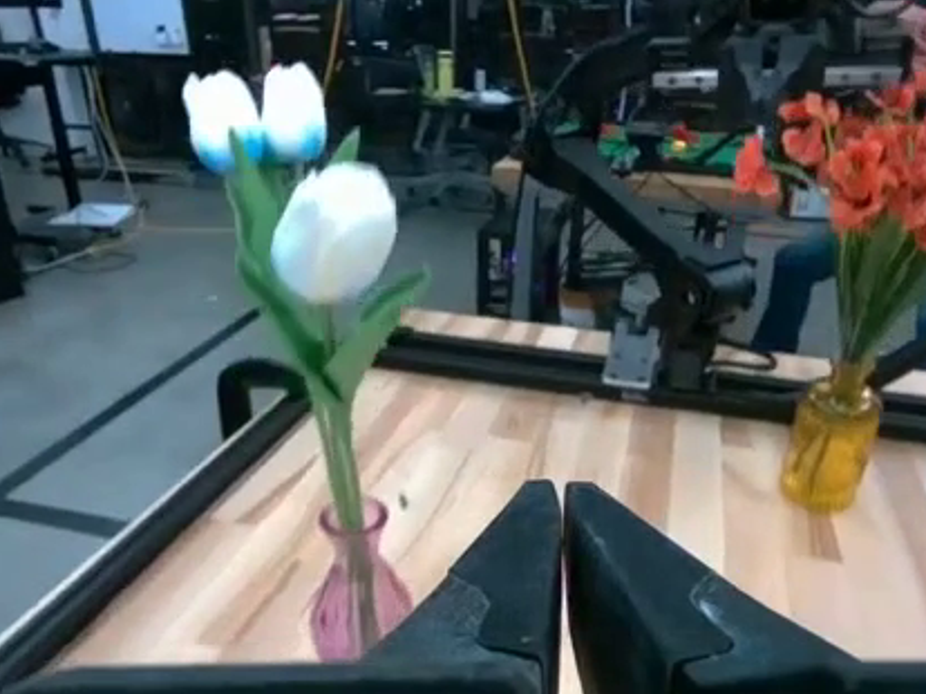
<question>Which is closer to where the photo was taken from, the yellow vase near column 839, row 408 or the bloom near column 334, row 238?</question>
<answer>bloom</answer>
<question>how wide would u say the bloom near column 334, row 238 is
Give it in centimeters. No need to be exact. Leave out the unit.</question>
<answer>3</answer>
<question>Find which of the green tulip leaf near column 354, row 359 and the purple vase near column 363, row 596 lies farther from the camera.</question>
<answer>purple vase</answer>
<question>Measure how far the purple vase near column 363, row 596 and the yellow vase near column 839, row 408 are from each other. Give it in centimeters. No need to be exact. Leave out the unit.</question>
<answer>40</answer>
